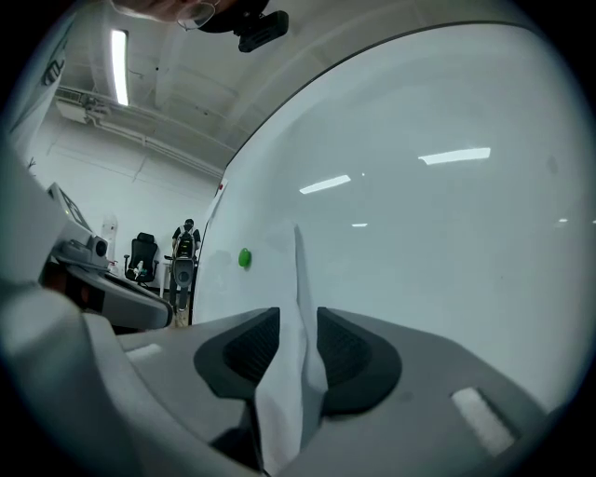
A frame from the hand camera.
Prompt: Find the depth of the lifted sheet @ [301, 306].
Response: Roughly 119 millimetres from the viewpoint.

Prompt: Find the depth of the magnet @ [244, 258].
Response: Roughly 208 millimetres from the viewpoint.

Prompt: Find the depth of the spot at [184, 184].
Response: Roughly 2378 millimetres from the viewpoint.

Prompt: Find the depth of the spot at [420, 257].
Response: Roughly 66 millimetres from the viewpoint.

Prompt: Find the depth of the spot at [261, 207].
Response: Roughly 225 millimetres from the viewpoint.

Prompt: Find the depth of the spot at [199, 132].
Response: Roughly 2098 millimetres from the viewpoint.

